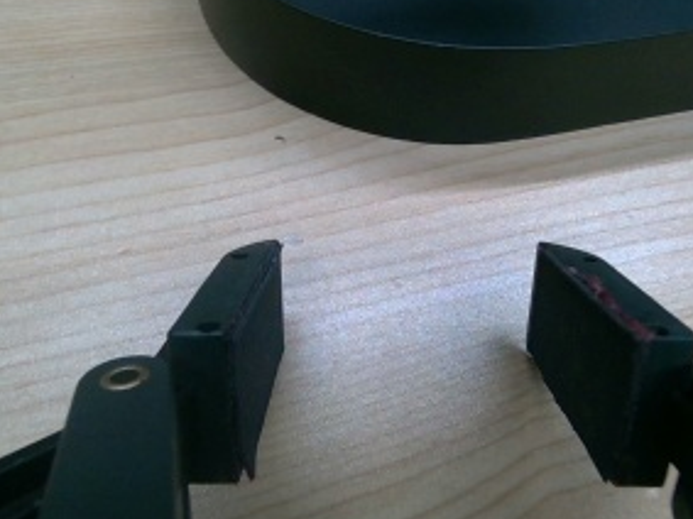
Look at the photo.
[request] How far is the spot at pixel (366, 378) located from the black oval tray seen at (525, 77) (centimeters)?
[reply] 7.5
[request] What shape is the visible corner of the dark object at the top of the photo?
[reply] Rounded, smoothly curved
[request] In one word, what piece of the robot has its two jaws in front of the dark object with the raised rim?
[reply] Gripper
[request] is the spot at pixel (405, 414) further away than 20 cm from cam
Yes or no?
[reply] No
[request] Can you tell how far the black oval tray seen at (525, 77) is from the camera (centimeters)?
[reply] 11.7
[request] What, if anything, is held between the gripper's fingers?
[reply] Nothing
